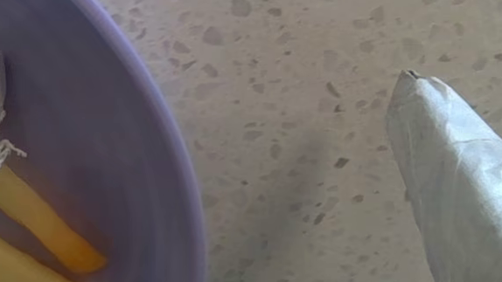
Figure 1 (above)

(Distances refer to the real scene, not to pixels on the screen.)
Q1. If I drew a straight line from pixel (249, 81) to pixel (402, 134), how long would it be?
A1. 0.036 m.

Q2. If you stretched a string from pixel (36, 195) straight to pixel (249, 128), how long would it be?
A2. 0.056 m.

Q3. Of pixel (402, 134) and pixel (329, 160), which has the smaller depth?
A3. Pixel (402, 134).

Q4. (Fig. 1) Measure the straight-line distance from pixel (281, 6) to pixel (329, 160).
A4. 0.045 m.

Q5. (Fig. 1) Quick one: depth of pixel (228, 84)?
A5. 0.138 m.

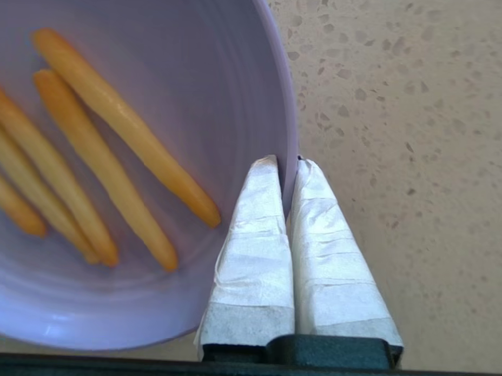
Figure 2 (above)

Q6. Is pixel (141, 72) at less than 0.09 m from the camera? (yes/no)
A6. No.

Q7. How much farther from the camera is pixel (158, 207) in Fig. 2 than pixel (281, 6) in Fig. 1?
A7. 0.021 m.

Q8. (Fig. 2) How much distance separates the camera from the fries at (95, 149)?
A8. 0.135 m.

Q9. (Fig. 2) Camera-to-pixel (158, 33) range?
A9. 0.121 m.

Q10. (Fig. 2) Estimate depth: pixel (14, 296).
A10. 0.164 m.

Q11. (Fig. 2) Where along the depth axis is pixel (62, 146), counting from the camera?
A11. 0.142 m.

